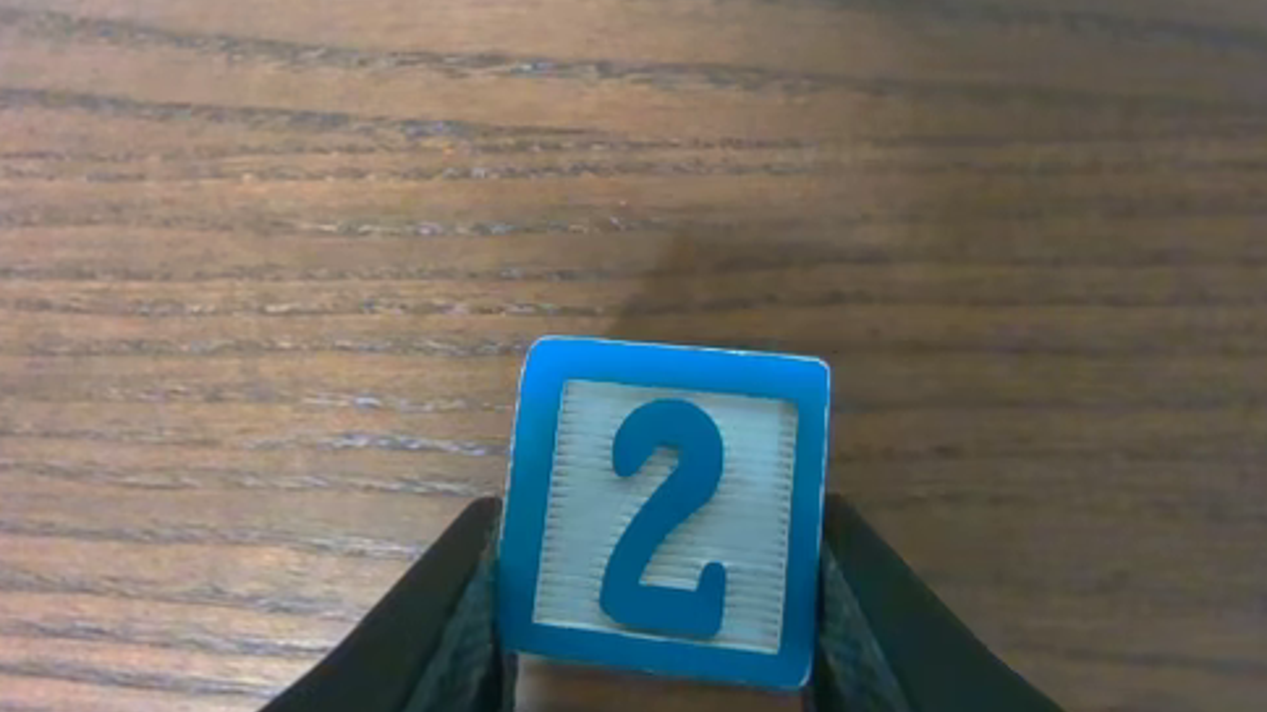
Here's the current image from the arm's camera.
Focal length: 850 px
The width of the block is 30 millimeters.
